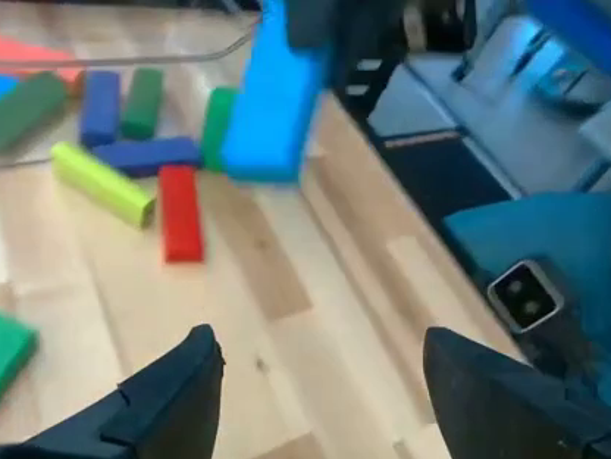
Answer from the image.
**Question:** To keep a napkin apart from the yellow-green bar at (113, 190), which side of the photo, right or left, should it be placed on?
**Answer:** right

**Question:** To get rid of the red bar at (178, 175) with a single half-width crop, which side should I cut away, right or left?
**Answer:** left

